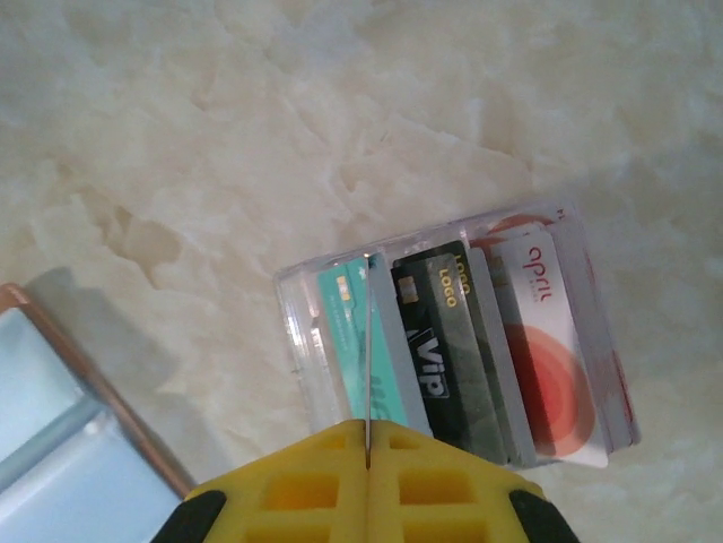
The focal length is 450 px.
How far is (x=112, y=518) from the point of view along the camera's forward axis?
211 millimetres

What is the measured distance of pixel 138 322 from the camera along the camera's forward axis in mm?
223

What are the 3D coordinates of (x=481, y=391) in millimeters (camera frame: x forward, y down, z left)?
(172, 45, -47)

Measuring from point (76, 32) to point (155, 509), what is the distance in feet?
0.797

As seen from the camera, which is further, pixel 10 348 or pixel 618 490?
pixel 618 490

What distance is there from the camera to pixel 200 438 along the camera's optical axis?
0.222 m

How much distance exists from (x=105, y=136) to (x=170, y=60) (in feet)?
0.169

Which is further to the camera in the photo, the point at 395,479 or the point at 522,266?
the point at 522,266

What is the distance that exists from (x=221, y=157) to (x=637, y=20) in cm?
24.3

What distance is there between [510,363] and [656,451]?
5.59 inches

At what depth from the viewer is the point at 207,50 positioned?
23.0 centimetres

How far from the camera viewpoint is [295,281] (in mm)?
227

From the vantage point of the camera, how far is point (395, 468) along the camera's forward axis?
2.77 inches

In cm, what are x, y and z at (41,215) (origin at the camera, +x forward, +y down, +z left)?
(22.1, -3.1, 16.1)

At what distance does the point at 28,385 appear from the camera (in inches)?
8.29

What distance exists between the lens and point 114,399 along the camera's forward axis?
22.0 centimetres

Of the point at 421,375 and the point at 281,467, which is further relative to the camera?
the point at 421,375

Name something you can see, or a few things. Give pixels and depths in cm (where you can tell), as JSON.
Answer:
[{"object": "card", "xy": [371, 339]}, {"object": "tray", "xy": [296, 311], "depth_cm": 22.6}]
